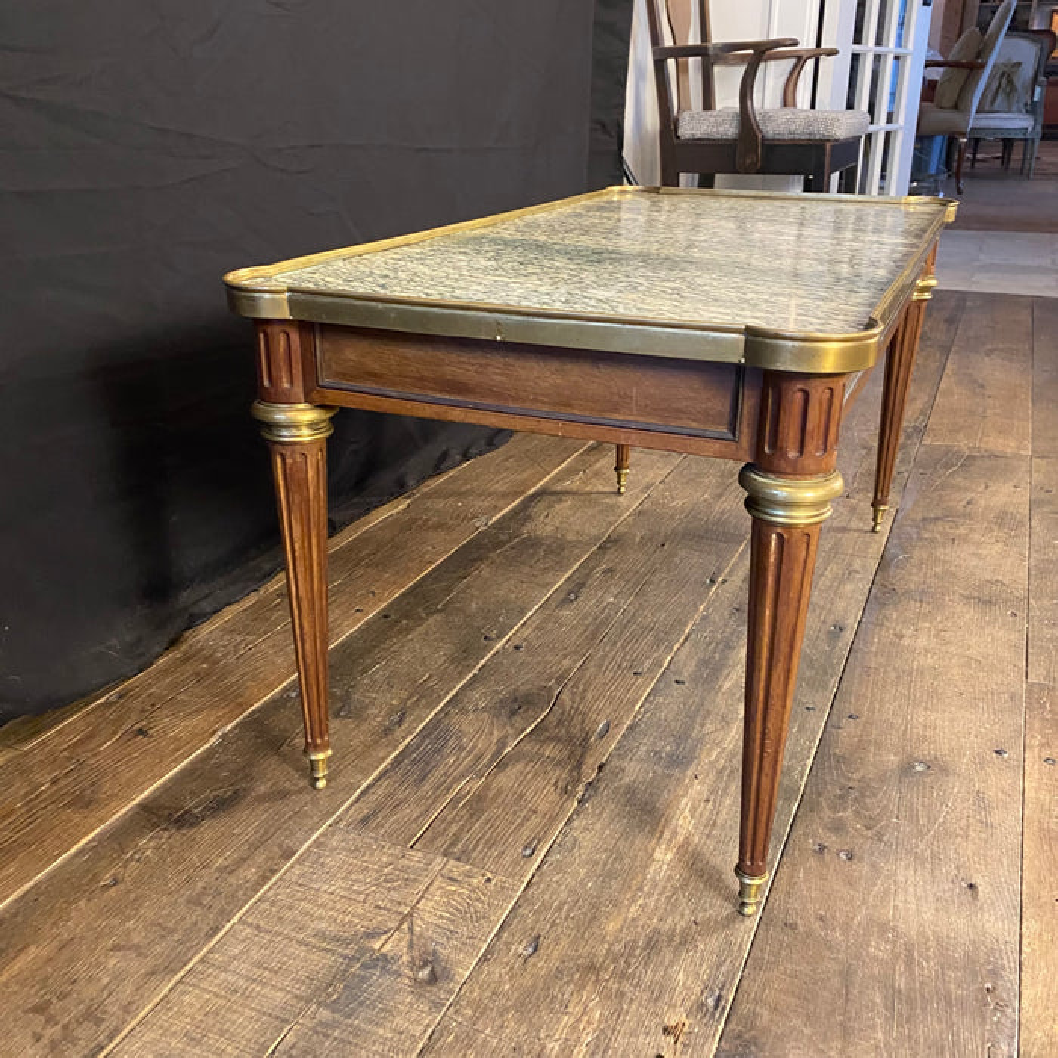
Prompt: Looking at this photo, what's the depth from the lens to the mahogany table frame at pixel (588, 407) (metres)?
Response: 1.523 metres

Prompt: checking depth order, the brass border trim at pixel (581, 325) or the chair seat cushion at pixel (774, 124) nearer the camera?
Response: the brass border trim

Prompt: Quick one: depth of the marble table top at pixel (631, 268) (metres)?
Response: 1.724 metres

